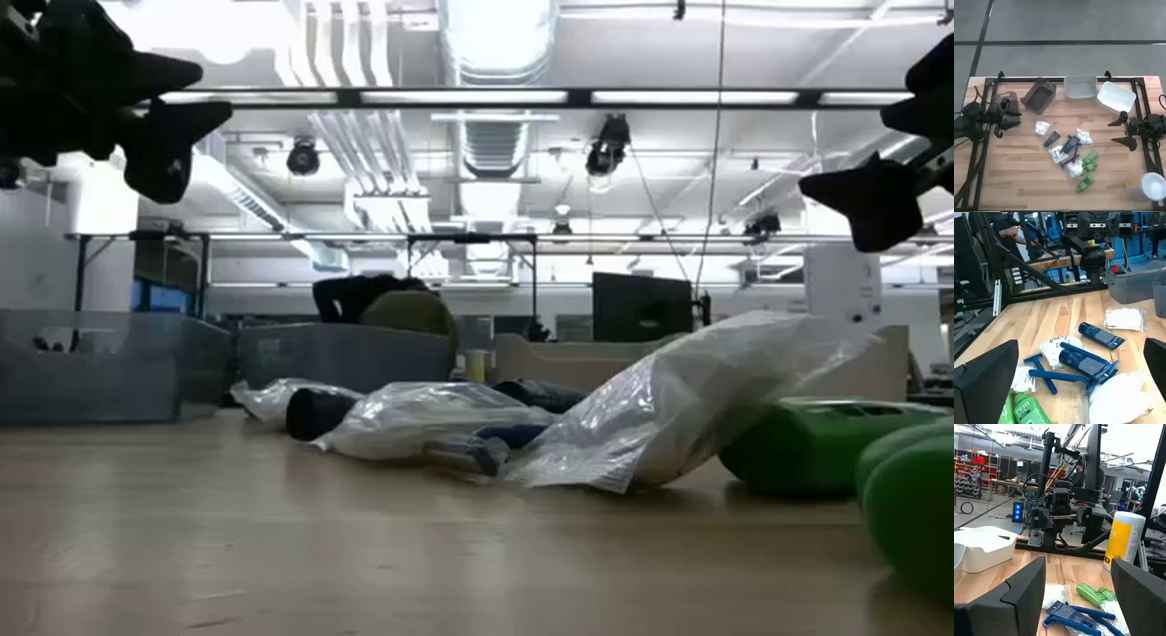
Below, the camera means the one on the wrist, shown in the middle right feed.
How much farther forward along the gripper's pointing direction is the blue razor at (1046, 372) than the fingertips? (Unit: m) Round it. 0.17 meters
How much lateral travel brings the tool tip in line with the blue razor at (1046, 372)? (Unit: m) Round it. Left by 0.05 meters
